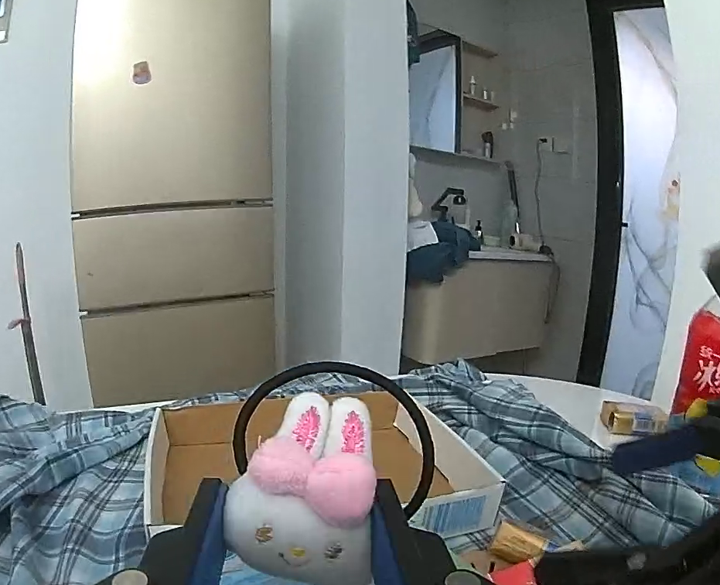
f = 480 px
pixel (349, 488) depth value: 0.1 metres
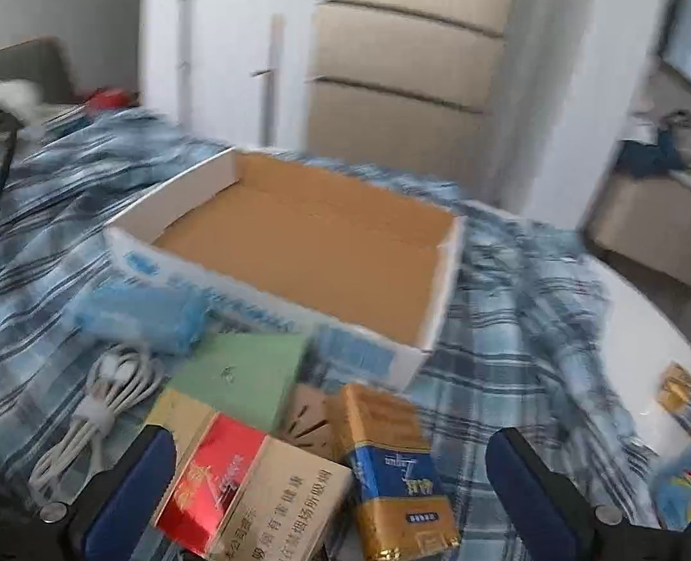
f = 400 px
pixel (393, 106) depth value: 1.1 metres
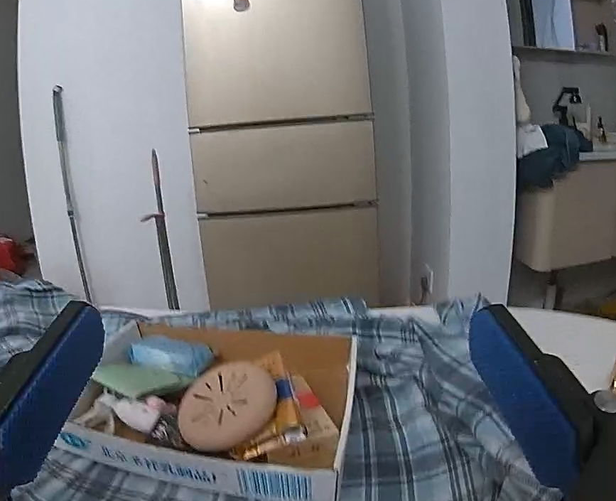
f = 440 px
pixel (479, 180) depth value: 1.3 metres
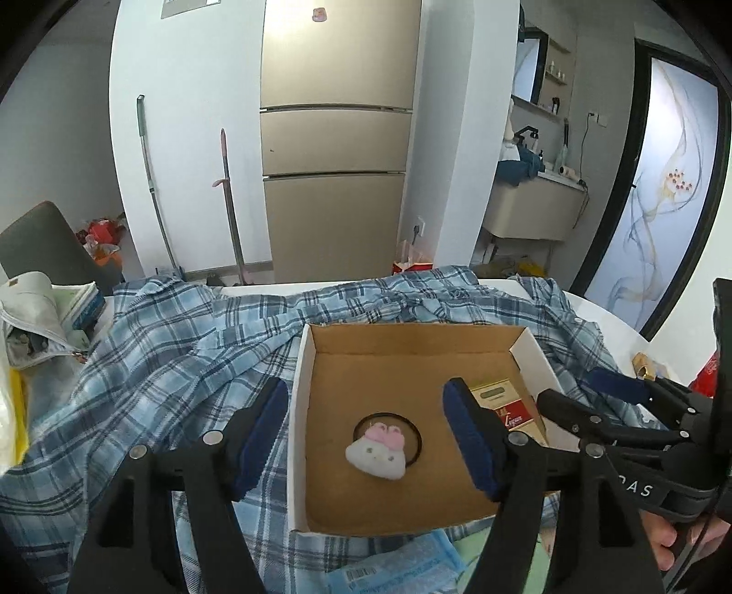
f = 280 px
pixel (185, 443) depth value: 0.2 metres
